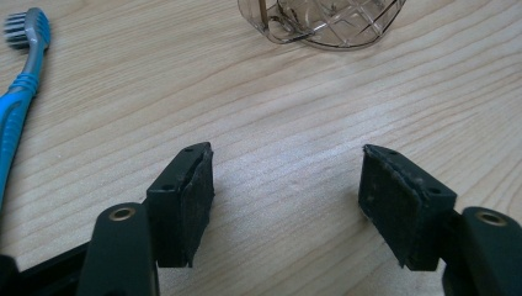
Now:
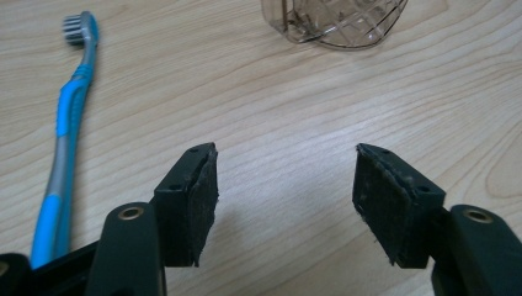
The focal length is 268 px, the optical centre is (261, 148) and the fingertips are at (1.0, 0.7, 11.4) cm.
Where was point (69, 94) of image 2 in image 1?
[2, 110]
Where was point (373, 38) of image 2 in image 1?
[370, 36]
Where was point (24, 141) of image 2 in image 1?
out of view
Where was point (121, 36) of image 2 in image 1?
[77, 37]
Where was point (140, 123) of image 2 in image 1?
[93, 144]
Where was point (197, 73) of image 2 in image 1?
[164, 81]
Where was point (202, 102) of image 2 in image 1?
[167, 118]
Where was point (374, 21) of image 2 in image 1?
[371, 16]
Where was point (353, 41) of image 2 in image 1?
[347, 40]
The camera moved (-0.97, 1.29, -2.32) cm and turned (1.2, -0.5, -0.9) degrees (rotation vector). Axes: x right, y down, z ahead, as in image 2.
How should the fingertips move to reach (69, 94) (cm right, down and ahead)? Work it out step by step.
Match in image 1: (2, 110)
Lens distortion: small
Without the rotation = (2, 110) rotated by (-1.2, 0.5, 0.9) degrees = (8, 112)
Parallax in x = 8 - 69 = -61 px
Pixels from centre = 8 - 261 = -253 px
Depth = (focal length × move right - pixels from centre × move ahead) / parallax = (268 × (-0.97) - (-253) × (-2.32)) / (-61) = (-259.96 - 586.96) / (-61) = -846.92 / (-61) = 13.9 cm
Right of the camera = (x - centre x) × depth / focal length = (69 - 261) × 13.9 / 268 = -10.0 cm
Down from the camera = (y - centre y) × depth / focal length = (94 - 148) × 13.9 / 268 = -2.8 cm
Offset = (right, down, depth) - fingertips = (-10.0, -2.8, 13.9) - (1.0, 0.7, 11.4) = (-11.0, -3.5, 2.5) cm
Between the fingers? no
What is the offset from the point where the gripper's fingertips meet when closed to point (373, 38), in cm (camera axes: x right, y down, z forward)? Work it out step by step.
Match in image 1: (370, 36)
Lens distortion: small
Without the rotation = (370, 36) rotated by (-1.2, 0.5, 0.9) degrees = (374, 44)
Parallax in y = 44 - 38 = 6 px, too small to triangulate
Depth ≈ 16.9 cm
Right of the camera = (x - centre x) × depth / focal length = (373 - 261) × 16.9 / 268 = 7.1 cm
Down from the camera = (y - centre y) × depth / focal length = (38 - 148) × 16.9 / 268 = -6.9 cm
Offset = (right, down, depth) - fingertips = (7.1, -6.9, 16.9) - (1.0, 0.7, 11.4) = (6.1, -7.6, 5.5) cm
Between the fingers? no
